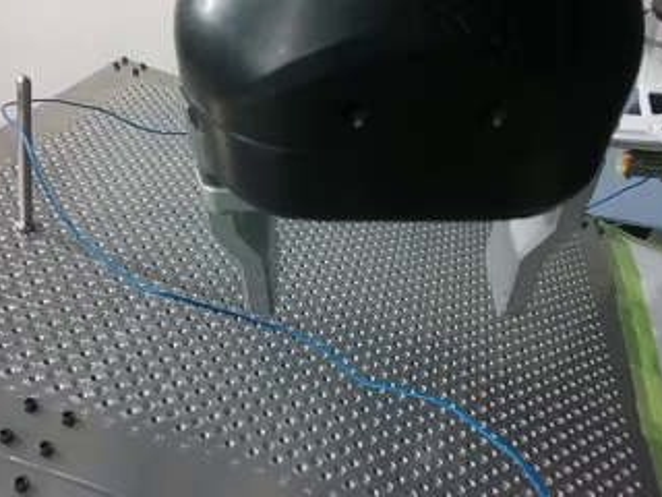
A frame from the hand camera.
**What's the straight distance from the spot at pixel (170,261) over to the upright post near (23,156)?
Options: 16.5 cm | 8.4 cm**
16.5 cm

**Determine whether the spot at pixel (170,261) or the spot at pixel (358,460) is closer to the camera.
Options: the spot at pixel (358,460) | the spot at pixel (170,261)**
the spot at pixel (358,460)

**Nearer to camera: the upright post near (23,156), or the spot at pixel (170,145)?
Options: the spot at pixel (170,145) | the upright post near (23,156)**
the upright post near (23,156)

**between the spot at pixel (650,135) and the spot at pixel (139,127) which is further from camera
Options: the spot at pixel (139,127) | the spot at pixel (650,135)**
the spot at pixel (139,127)

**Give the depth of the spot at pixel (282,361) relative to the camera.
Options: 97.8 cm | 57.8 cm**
57.8 cm

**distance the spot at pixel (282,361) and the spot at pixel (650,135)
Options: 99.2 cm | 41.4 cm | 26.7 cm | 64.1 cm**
41.4 cm

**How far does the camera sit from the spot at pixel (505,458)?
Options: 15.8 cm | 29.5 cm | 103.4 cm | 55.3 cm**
55.3 cm

